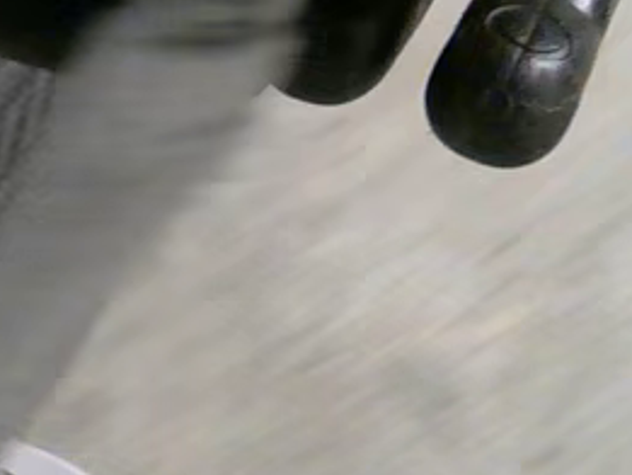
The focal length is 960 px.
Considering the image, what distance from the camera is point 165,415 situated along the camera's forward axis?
53.7 centimetres

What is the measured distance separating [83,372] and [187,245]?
95 mm

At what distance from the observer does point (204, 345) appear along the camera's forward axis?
551 mm

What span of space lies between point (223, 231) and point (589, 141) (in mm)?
235

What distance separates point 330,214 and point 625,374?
0.634 ft

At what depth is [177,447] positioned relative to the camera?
0.534 meters

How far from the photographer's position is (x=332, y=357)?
0.559 m

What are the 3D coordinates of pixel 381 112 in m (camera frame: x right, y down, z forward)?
(0.040, -0.078, 0.603)

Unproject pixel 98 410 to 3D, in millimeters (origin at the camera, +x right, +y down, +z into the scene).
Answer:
(-123, 97, 533)

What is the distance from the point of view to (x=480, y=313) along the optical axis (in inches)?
22.79

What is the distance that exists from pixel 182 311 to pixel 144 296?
0.079 ft

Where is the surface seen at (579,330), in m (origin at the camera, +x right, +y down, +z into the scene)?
(0.153, 0.054, 0.585)

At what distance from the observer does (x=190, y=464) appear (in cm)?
53.3

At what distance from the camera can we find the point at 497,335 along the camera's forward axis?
0.577 metres

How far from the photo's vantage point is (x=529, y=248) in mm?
593

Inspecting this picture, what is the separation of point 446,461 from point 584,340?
0.361 ft

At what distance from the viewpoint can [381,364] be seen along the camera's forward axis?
56.3cm
